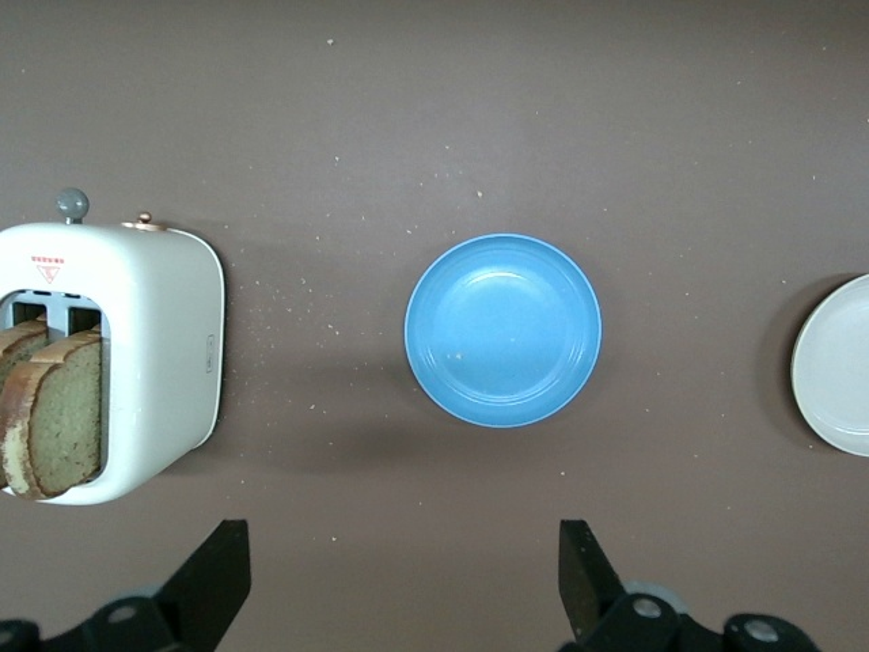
1. So, the blue plate at (503, 322) or the brown-crusted bread slice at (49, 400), which would you say is farther from the gripper's fingertips?
the blue plate
2. Keeping the gripper fixed, does the white toaster need to slide rightward to come in line with it? True or false?
true
3. Would the fingertips overshoot the white toaster if the gripper advanced 6 in? True or false?
false
4. Image-space vertical direction of the white toaster relative to the brown-crusted bread slice: up or down?
up
